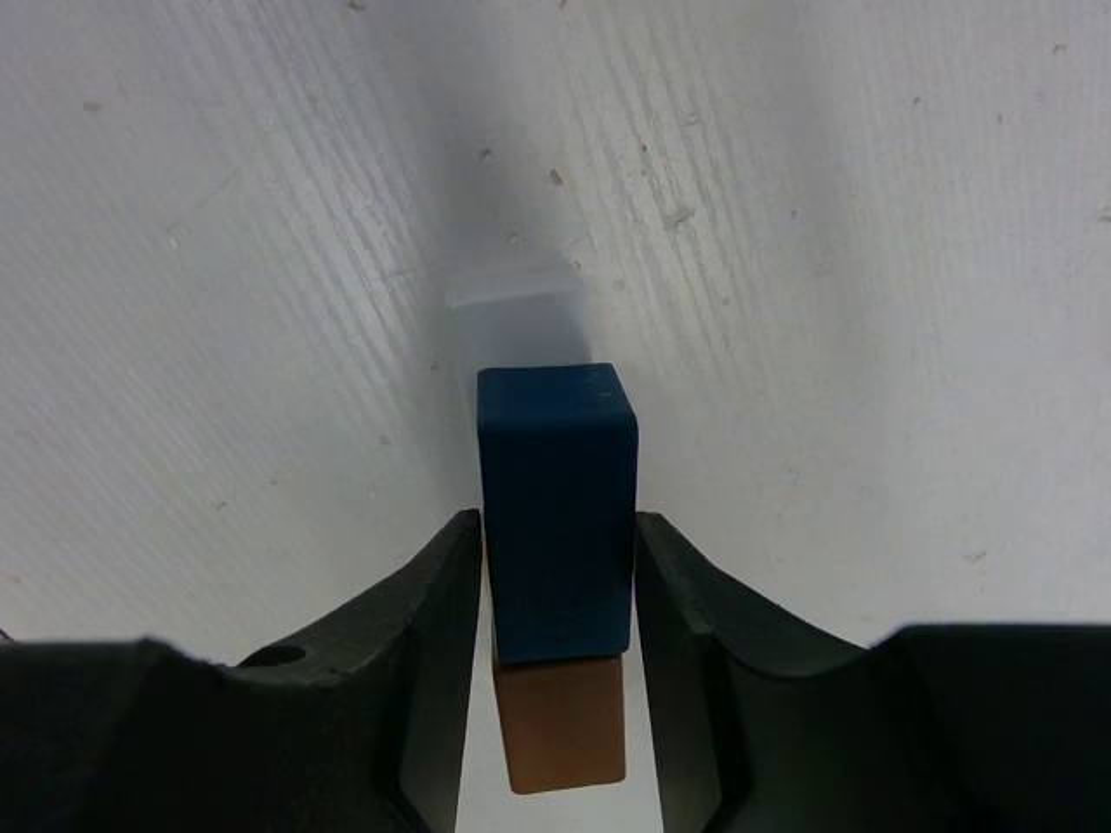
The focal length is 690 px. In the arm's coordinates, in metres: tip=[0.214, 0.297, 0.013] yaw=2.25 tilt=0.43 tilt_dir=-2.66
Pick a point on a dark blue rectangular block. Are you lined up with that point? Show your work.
Dark blue rectangular block: pixel (558, 426)
Spot straight below the gripper: (563, 509)
Offset right in the image ≈ -0.001 m
Offset up in the image ≈ 0.027 m
Image right, in the arm's axes = (cos(yaw), sin(yaw)) = (cos(2.25), sin(2.25)) = (-0.628, 0.778)
Image up, in the arm's axes = (-sin(yaw), cos(yaw)) = (-0.778, -0.628)
Move = offset right * image right + offset up * image up = -0.001 * (-0.628, 0.778) + 0.027 * (-0.778, -0.628) = (-0.020, -0.018) m
Target = tip + move = (0.214, 0.297) + (-0.020, -0.018) = (0.194, 0.279) m
Distance to move = sqrt((-0.020)^2 + (-0.018)^2) = 0.027 m
Lined up (within 0.02 m)? 0.027 >= 0.02, so no
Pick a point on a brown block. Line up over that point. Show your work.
Brown block: pixel (561, 710)
Spot straight below the gripper: (563, 509)
Offset right in the image ≈ -0.002 m
Offset up in the image ≈ -0.044 m
Image right, in the arm's axes = (cos(yaw), sin(yaw)) = (cos(2.25), sin(2.25)) = (-0.628, 0.778)
Image up, in the arm's axes = (-sin(yaw), cos(yaw)) = (-0.778, -0.628)
Move = offset right * image right + offset up * image up = -0.002 * (-0.628, 0.778) + (-0.044) * (-0.778, -0.628) = (0.035, 0.026) m
Target = tip + move = (0.214, 0.297) + (0.035, 0.026) = (0.249, 0.323) m
Distance to move = sqrt(0.035^2 + 0.026^2) = 0.044 m
Lined up already (within 0.02 m)? 0.044 >= 0.02, so no
